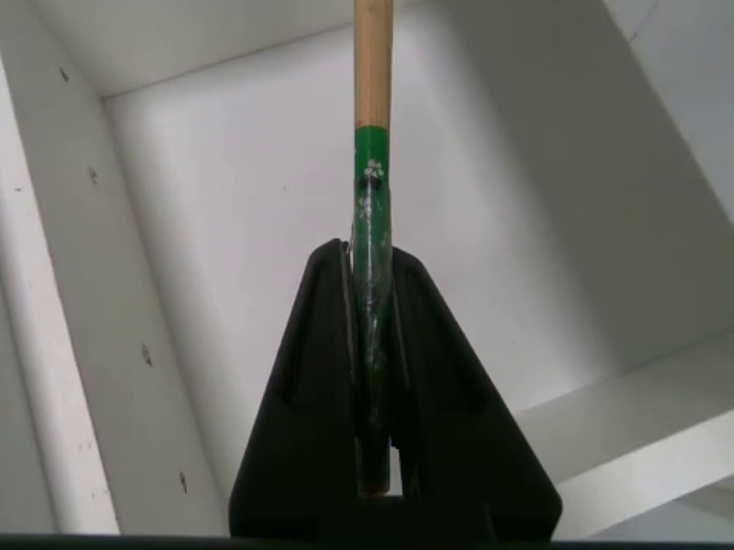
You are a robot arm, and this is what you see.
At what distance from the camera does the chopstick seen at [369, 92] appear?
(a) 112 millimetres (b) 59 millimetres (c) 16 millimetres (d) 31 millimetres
a
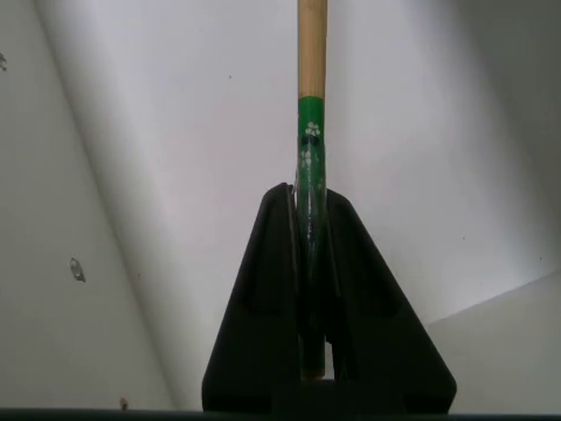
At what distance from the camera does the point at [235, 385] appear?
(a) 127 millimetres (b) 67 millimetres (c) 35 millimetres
b
